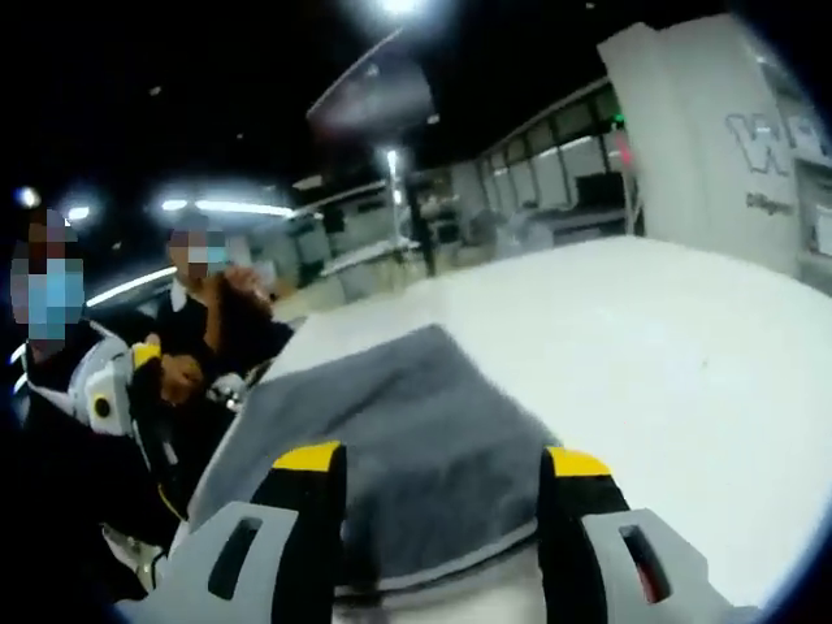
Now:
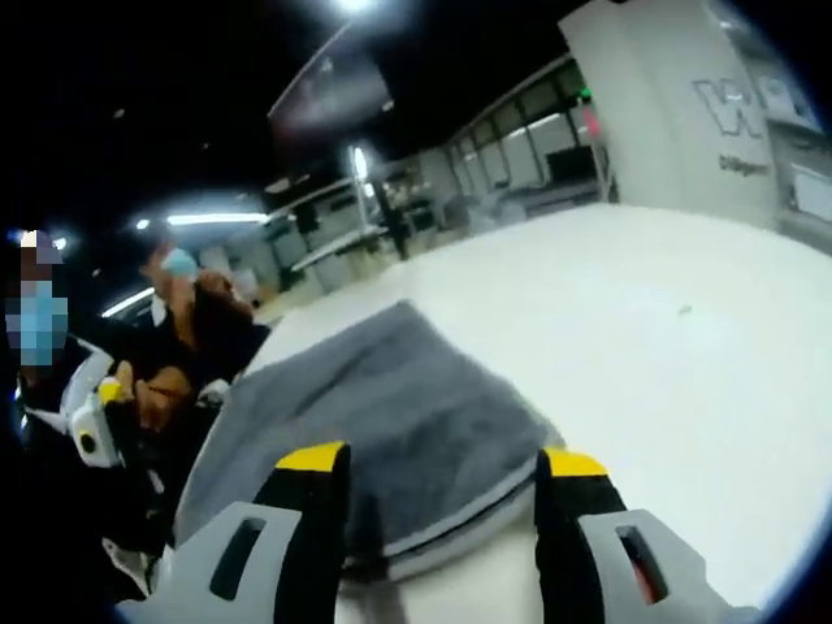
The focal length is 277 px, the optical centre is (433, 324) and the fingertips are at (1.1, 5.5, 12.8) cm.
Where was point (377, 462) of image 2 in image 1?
[412, 491]
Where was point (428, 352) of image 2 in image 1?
[463, 381]
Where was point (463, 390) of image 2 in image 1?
[500, 427]
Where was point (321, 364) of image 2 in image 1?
[350, 380]
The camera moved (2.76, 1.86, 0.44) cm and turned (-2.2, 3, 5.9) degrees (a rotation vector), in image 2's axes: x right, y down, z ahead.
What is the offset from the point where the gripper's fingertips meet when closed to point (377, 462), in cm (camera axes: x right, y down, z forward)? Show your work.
Same point in image 1: (412, 491)
Lens distortion: too large to triangulate
Depth ~ 16.7 cm
Right of the camera ~ -3.7 cm
Down from the camera ~ 9.2 cm
Offset = (right, down, depth) - fingertips = (-3.7, 9.2, 16.7) - (1.1, 5.5, 12.8) = (-4.8, 3.7, 3.9) cm
Between the fingers? no
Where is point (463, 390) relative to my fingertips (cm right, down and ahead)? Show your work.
Same point in image 1: (500, 427)
Lens distortion: too large to triangulate
Depth ~ 21.1 cm
Right of the camera = (x - centre x) * depth / focal length = (463 - 433) * 21.1 / 277 = 2.3 cm
Down from the camera = (y - centre y) * depth / focal length = (390 - 324) * 21.1 / 277 = 5.0 cm
Offset = (right, down, depth) - fingertips = (2.3, 5.0, 21.1) - (1.1, 5.5, 12.8) = (1.2, -0.5, 8.3) cm
Between the fingers? no
